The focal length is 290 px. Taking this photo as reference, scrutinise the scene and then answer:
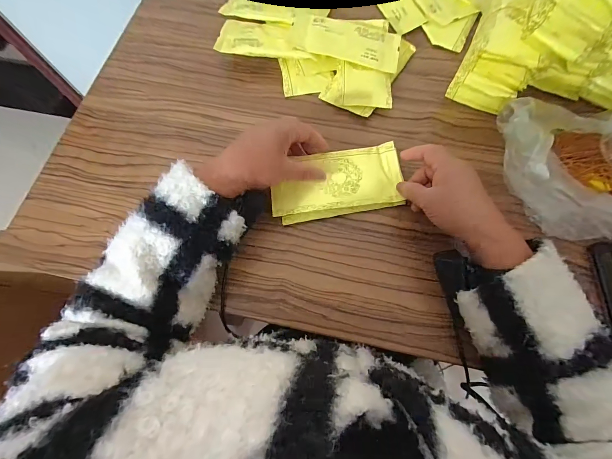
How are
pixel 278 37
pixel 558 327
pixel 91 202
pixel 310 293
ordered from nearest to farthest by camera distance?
1. pixel 558 327
2. pixel 310 293
3. pixel 91 202
4. pixel 278 37

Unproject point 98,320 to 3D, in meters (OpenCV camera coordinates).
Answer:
(-0.190, 0.083, 0.265)

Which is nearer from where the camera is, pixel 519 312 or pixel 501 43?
pixel 519 312

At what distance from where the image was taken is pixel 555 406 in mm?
247

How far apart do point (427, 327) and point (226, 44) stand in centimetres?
50.2

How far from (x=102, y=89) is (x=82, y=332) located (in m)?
0.410

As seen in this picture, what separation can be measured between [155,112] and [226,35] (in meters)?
0.169

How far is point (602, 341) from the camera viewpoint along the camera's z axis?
25.0 cm

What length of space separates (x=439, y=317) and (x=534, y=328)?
94 mm

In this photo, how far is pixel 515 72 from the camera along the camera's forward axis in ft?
1.243

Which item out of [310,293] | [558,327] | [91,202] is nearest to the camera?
[558,327]

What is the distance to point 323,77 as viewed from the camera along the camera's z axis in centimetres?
45.7

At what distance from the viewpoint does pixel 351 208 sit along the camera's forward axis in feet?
1.234

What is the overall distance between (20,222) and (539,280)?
0.615m

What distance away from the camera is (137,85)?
474 millimetres

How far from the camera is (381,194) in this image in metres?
0.378

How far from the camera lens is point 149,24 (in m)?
0.524

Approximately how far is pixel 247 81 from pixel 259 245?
0.289m

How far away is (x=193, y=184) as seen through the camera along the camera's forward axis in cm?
28.1

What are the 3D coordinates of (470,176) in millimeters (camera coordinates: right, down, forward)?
(163, -53, 283)

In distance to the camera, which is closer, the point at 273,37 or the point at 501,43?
the point at 501,43

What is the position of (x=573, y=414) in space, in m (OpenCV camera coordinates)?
(0.223, 0.155, 0.239)

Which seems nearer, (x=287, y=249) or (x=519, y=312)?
(x=519, y=312)
